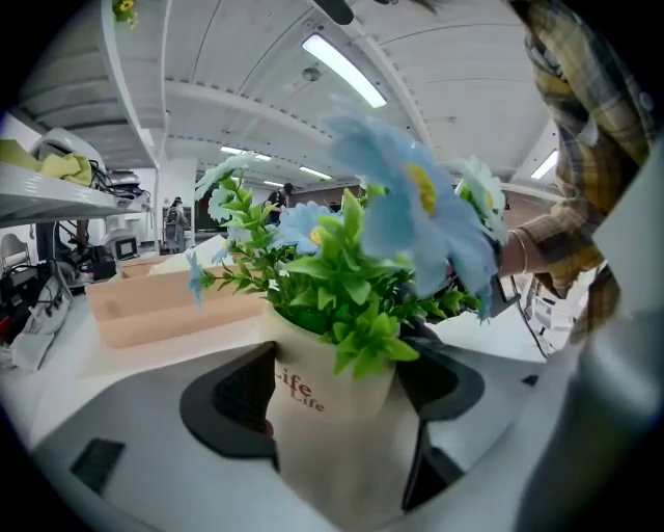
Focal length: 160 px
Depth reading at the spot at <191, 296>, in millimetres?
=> 141 mm.
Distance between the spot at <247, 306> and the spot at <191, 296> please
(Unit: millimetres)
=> 73 mm.
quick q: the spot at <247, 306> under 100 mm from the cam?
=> No.
